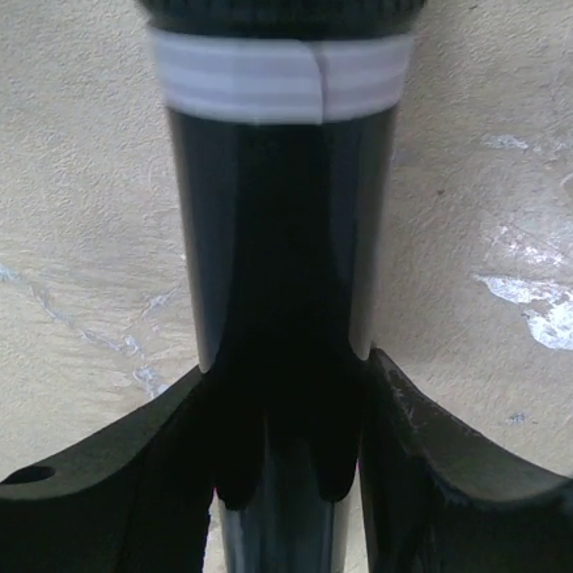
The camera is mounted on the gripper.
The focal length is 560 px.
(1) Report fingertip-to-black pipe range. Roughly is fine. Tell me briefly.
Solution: Close to 0.09 m.
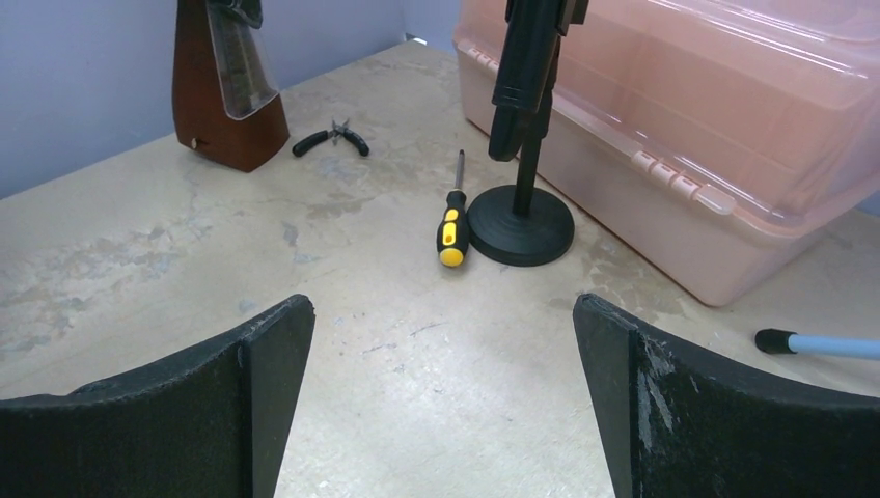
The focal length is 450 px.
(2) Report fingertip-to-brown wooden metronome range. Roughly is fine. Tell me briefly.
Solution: Close to 0.45 m.
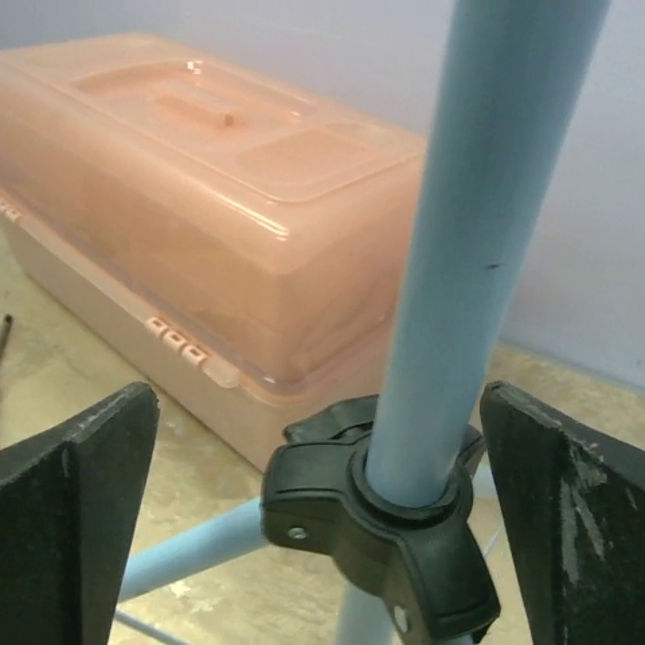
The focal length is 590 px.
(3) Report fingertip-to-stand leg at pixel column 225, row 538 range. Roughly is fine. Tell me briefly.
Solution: Close to 0.05 m.
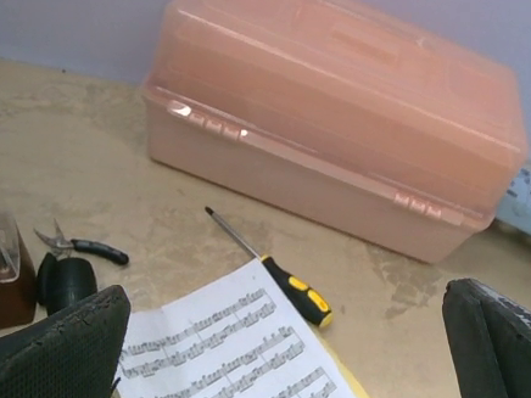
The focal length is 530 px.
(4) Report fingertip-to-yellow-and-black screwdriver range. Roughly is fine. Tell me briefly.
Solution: Close to 0.41 m.
